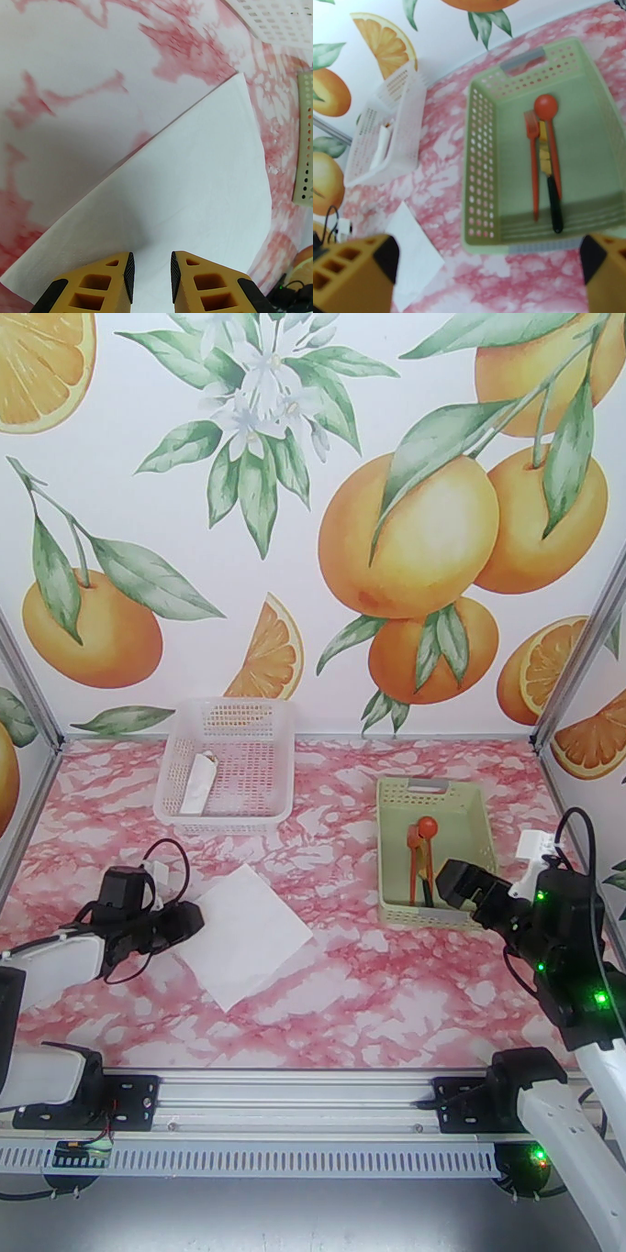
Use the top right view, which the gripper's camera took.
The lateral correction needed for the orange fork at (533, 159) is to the right.
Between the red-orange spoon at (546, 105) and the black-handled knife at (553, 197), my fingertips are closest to the black-handled knife.
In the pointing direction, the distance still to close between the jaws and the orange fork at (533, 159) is 22 cm.
